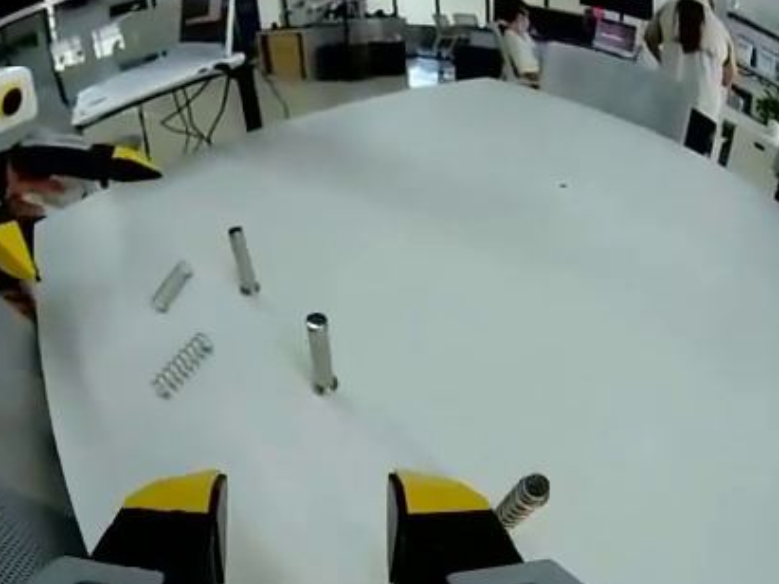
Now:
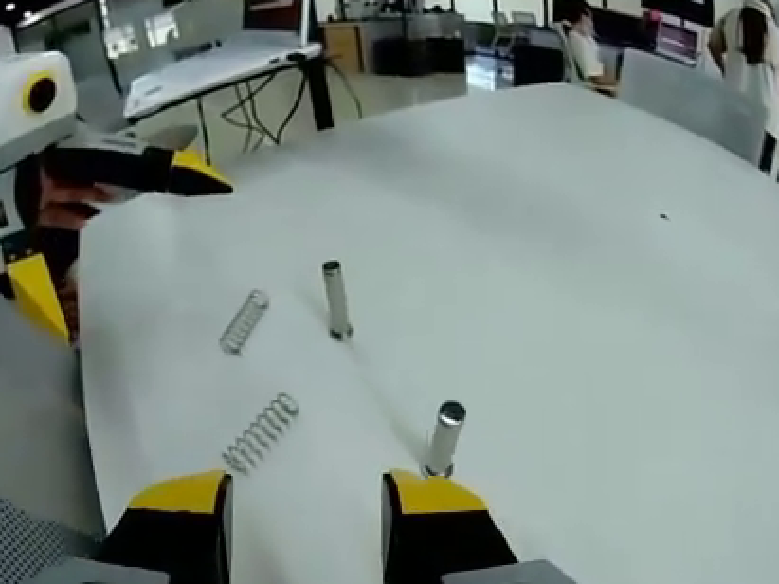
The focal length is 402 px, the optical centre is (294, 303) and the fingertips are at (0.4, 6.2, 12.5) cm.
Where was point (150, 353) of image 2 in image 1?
[97, 321]
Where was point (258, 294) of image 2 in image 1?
[184, 265]
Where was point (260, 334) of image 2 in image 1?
[184, 296]
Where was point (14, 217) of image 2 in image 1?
out of view
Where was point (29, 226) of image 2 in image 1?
[4, 203]
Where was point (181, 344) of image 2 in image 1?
[121, 310]
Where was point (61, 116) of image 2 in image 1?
[25, 120]
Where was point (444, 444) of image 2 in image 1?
[320, 355]
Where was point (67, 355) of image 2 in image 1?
[26, 330]
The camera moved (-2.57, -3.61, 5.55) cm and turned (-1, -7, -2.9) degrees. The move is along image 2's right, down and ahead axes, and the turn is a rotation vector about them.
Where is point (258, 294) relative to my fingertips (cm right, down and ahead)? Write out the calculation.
Same point in image 1: (184, 265)
Lens distortion: small
Corrected for the turn = (184, 265) rotated by (1, 7, 2.9) degrees = (237, 255)
Shift in y = 255 − 294 = -39 px
Pixels from centre = 255 − 303 = -48 px
Depth = (focal length × move down − pixels from centre × move ahead) / shift = (402 × (-3.61) − (-48) × 5.55) / (-39) = (-1451.22 − (-266.4)) / (-39) = -1184.82 / (-39) = 30.4 cm
Right of the camera = (x − centre x) × depth / focal length = (258 − 294) × 30.4 / 402 = -2.7 cm
Down from the camera = (y − centre y) × depth / focal length = (294 − 303) × 30.4 / 402 = -0.7 cm
From the fingertips = (right, down, depth) − fingertips = (-2.7, -0.7, 30.4) − (0.4, 6.2, 12.5) = (-3.1, -6.9, 17.9) cm
If I closed now, would that point be between the fingertips? no
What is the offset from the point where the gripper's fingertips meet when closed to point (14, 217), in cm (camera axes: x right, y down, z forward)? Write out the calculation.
Same point in image 1: out of view, so can't triangulate
Depth by eye ≈ 19.0 cm
Right of the camera ≈ -16.4 cm
Down from the camera ≈ -5.0 cm
From the fingertips = (right, down, depth) − fingertips = (-16.4, -5.0, 19.0) − (0.4, 6.2, 12.5) = (-16.8, -11.2, 6.5) cm
If I closed now, would that point be between the fingertips? no
